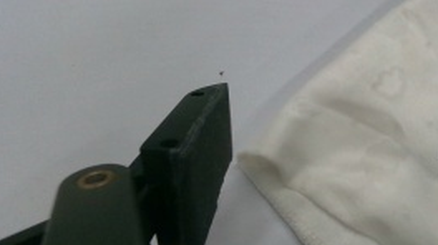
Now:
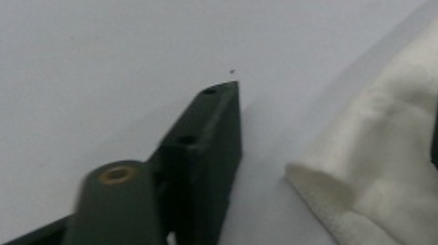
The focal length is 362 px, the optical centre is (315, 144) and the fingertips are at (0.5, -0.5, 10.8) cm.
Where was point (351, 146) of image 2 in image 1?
[282, 137]
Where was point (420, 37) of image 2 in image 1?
[339, 60]
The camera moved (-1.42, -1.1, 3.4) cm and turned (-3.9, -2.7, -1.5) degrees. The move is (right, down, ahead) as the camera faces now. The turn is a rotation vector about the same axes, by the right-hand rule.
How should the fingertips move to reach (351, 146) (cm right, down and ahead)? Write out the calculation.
Match in image 1: (282, 137)
Lens distortion: small
With the camera's turn undone = (282, 137) rotated by (3.9, 2.7, 1.5) degrees = (300, 112)
Disparity in x = 300 - 351 = -51 px
Pixels from centre = 300 - 315 = -15 px
Depth = (focal length · move right - pixels from centre · move ahead) / disparity = (362 · (-1.42) - (-15) · 3.4) / (-51) = (-514.04 - (-51)) / (-51) = -463.04 / (-51) = 9.1 cm
Right of the camera = (x - centre x) · depth / focal length = (351 - 315) · 9.1 / 362 = 0.9 cm
Down from the camera = (y - centre y) · depth / focal length = (146 - 144) · 9.1 / 362 = 0.1 cm
Offset = (right, down, depth) - fingertips = (0.9, 0.1, 9.1) - (0.5, -0.5, 10.8) = (0.4, 0.6, -1.7) cm
Would closing now pinch that exact spot? yes
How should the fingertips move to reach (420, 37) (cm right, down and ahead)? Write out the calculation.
Match in image 1: (339, 60)
Lens distortion: small
With the camera's turn undone = (339, 60) rotated by (3.9, 2.7, 1.5) degrees = (359, 34)
Disparity in x = 359 - 420 = -61 px
Pixels from centre = 359 - 315 = 44 px
Depth = (focal length · move right - pixels from centre · move ahead) / disparity = (362 · (-1.42) - 44 · 3.4) / (-61) = (-514.04 - 149.6) / (-61) = -663.64 / (-61) = 10.9 cm
Right of the camera = (x - centre x) · depth / focal length = (420 - 315) · 10.9 / 362 = 3.2 cm
Down from the camera = (y - centre y) · depth / focal length = (37 - 144) · 10.9 / 362 = -3.2 cm
Offset = (right, down, depth) - fingertips = (3.2, -3.2, 10.9) - (0.5, -0.5, 10.8) = (2.7, -2.7, 0.1) cm
Would closing now pinch that exact spot? no
